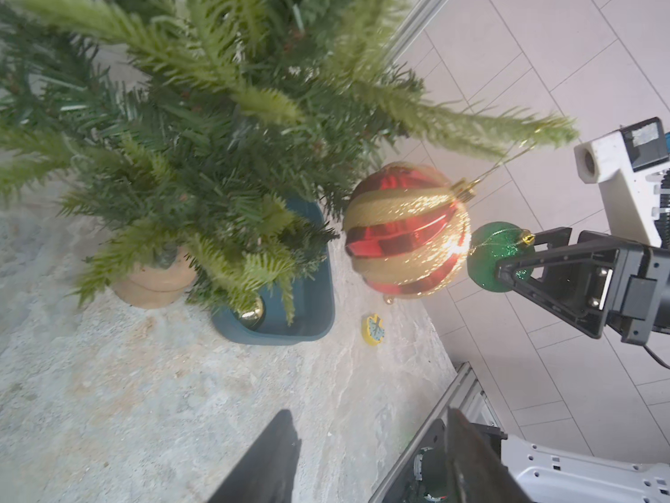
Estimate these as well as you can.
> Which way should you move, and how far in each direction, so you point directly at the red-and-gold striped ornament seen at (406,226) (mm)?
16 right and 28 up
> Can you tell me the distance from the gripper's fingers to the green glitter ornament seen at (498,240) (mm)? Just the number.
199
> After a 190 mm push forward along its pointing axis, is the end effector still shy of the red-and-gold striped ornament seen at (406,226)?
no
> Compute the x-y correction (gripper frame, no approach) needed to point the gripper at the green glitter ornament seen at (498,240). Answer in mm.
106 right and 24 down
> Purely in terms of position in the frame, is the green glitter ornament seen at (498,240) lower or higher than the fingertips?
higher
